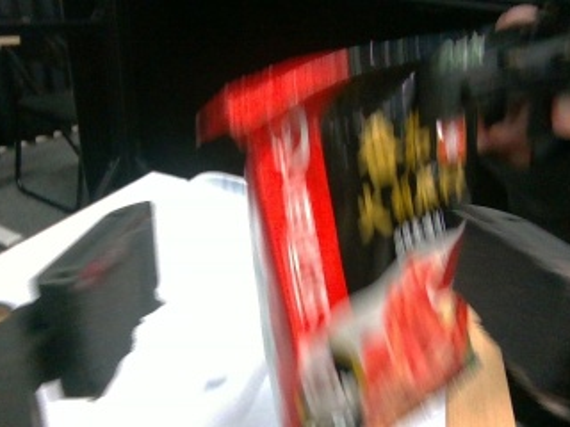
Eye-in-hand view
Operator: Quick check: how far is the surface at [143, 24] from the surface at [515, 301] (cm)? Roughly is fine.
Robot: My estimate is 148 centimetres.
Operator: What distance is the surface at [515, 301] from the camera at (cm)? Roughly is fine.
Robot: 8 centimetres.
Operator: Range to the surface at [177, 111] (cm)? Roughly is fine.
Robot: I'd estimate 140 centimetres.
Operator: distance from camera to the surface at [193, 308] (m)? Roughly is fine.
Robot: Depth: 0.41 metres.
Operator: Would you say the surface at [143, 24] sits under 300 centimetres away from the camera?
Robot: Yes
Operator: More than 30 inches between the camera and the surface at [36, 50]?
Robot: Yes
